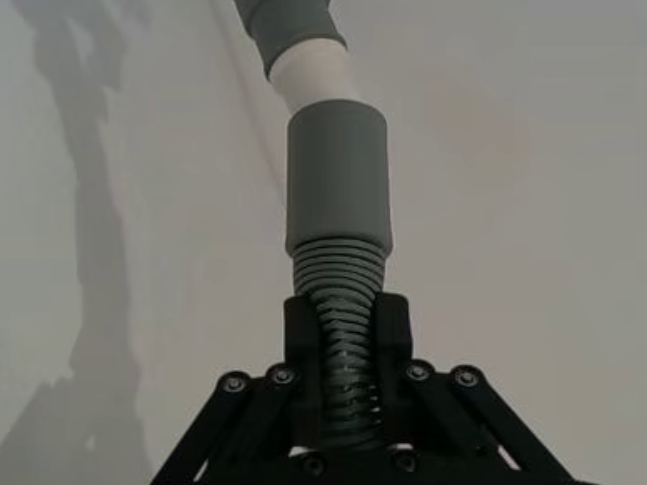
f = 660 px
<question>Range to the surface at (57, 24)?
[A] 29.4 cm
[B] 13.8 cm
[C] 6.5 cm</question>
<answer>A</answer>
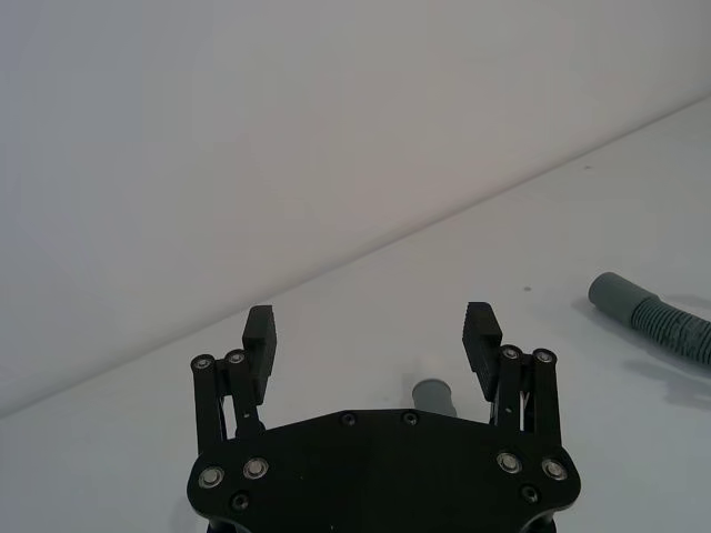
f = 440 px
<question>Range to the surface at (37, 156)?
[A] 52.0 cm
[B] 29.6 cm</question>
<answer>B</answer>
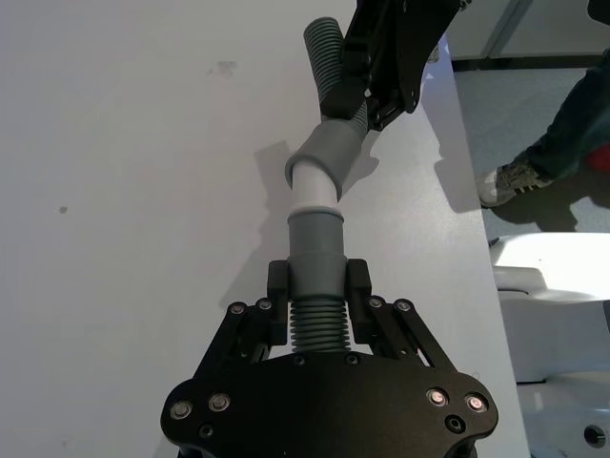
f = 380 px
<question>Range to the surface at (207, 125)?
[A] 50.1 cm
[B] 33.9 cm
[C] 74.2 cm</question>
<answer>B</answer>
